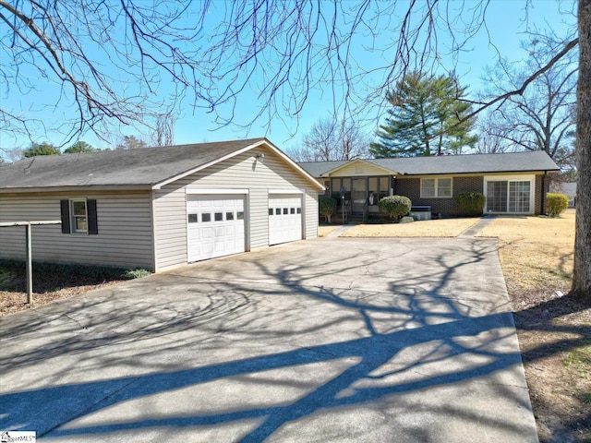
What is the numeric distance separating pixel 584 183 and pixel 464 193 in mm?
17875

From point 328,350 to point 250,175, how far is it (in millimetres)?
9649

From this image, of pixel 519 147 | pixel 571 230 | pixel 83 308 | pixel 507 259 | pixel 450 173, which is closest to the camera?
pixel 83 308

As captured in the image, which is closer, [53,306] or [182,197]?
[53,306]

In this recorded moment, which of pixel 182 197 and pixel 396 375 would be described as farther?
pixel 182 197

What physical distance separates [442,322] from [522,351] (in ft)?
3.87

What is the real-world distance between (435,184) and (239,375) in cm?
2244

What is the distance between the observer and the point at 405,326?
5.43m

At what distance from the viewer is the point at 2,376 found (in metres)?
4.23

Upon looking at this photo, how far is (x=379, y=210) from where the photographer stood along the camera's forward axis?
908 inches

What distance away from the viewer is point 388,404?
132 inches

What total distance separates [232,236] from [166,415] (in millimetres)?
9744

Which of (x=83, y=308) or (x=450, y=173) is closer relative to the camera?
(x=83, y=308)

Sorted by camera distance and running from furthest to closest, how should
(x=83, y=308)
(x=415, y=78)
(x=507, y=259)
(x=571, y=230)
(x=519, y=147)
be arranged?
(x=519, y=147), (x=571, y=230), (x=507, y=259), (x=83, y=308), (x=415, y=78)

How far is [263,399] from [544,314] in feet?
15.0

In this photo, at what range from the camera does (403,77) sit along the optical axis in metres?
5.46

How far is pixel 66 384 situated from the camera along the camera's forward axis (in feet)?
13.0

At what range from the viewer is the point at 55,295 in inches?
327

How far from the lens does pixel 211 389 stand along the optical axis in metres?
3.73

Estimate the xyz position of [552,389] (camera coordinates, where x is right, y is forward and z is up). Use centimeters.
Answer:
(237, 359, -155)

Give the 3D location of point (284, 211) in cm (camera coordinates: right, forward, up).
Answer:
(-43, 1580, 39)

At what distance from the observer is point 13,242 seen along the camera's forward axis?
1323 centimetres

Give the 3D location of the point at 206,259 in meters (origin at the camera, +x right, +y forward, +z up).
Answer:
(-2.70, 11.80, -1.16)
